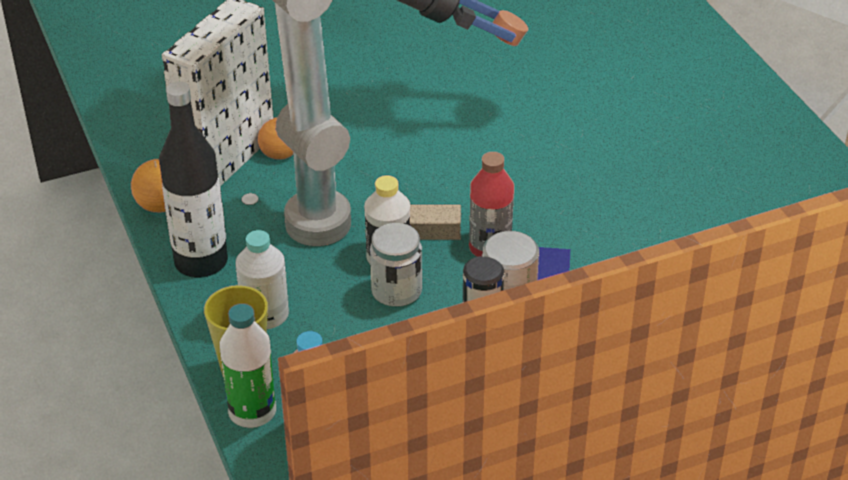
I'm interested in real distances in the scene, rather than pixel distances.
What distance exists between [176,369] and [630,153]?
114.6cm

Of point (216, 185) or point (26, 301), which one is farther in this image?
point (26, 301)

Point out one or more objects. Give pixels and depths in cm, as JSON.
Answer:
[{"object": "box", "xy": [436, 221], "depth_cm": 228.1}]

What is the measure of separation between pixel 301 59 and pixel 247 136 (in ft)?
1.140

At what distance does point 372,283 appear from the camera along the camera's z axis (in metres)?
2.196

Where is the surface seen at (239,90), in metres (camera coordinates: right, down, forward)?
(-0.268, -0.217, 2.340)

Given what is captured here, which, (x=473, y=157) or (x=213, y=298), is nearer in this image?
(x=213, y=298)

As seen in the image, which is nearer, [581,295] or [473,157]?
[581,295]

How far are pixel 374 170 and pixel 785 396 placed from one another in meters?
0.860

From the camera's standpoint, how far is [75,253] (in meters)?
3.414

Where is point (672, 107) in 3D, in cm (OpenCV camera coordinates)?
(38.9, -20.7, 252.3)

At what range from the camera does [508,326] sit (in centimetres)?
148.5

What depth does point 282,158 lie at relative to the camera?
241.7 cm

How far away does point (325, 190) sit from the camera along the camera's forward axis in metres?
2.248

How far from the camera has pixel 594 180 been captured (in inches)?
94.28

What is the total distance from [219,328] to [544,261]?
497 mm

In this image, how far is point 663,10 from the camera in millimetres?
2719

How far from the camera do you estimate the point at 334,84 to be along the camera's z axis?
8.434 ft
